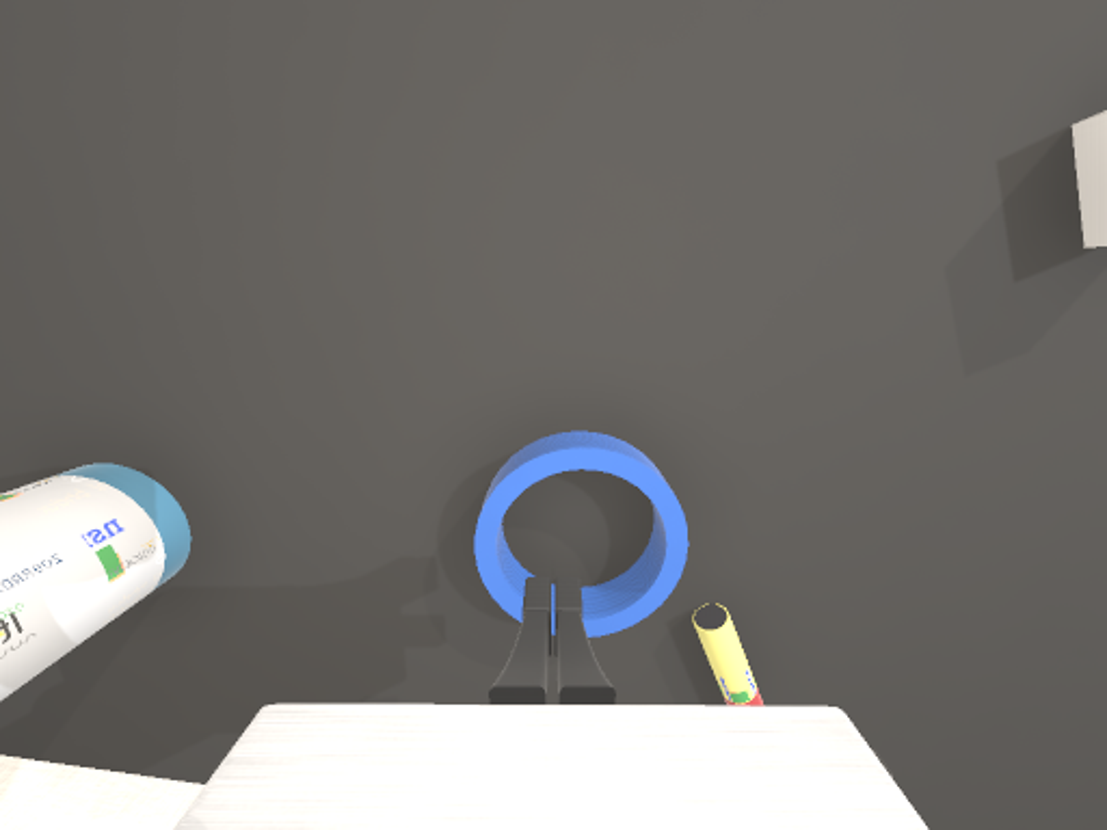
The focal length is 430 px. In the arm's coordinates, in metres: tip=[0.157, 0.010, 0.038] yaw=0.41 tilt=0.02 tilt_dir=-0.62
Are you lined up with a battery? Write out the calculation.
Battery: pixel (725, 656)
Spot straight below the gripper: (552, 506)
Error right in the image ~ 0.086 m
Error up in the image ~ -0.072 m
Image right, in the arm's axes = (cos(yaw), sin(yaw)) = (cos(0.41), sin(0.41)) = (0.917, 0.399)
Image up, in the arm's axes = (-sin(yaw), cos(yaw)) = (-0.399, 0.917)
Move = error right * image right + error up * image up = 0.086 * (0.917, 0.399) + (-0.072) * (-0.399, 0.917) = (0.108, -0.032) m
Target = tip + move = (0.157, 0.010) + (0.108, -0.032) = (0.265, -0.022) m
Distance to move = sqrt(0.108**2 + (-0.032)**2) = 0.113 m
Lined up (within 0.02 m)? 0.113 >= 0.02, so no
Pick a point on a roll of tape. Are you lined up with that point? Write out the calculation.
Roll of tape: pixel (610, 595)
Spot straight below the gripper: (552, 506)
Error right in the image ~ 0.029 m
Error up in the image ~ -0.043 m
Image right, in the arm's axes = (cos(yaw), sin(yaw)) = (cos(0.41), sin(0.41)) = (0.917, 0.399)
Image up, in the arm's axes = (-sin(yaw), cos(yaw)) = (-0.399, 0.917)
Move = error right * image right + error up * image up = 0.029 * (0.917, 0.399) + (-0.043) * (-0.399, 0.917) = (0.044, -0.028) m
Target = tip + move = (0.157, 0.010) + (0.044, -0.028) = (0.201, -0.018) m
Distance to move = sqrt(0.044**2 + (-0.028)**2) = 0.052 m
Lined up (within 0.02 m)? 0.052 >= 0.02, so no
